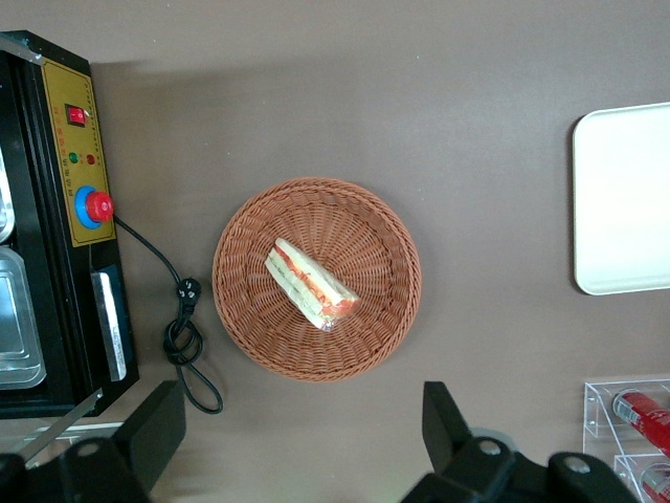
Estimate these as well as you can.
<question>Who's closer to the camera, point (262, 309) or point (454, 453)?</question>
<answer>Point (454, 453)</answer>
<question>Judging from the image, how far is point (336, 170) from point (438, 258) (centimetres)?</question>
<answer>20.0 cm</answer>
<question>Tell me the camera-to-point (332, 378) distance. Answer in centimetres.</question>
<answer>59.2 cm</answer>
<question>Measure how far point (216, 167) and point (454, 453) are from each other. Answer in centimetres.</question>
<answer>56.2 cm</answer>
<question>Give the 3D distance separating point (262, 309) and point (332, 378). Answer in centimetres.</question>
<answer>14.8 cm</answer>
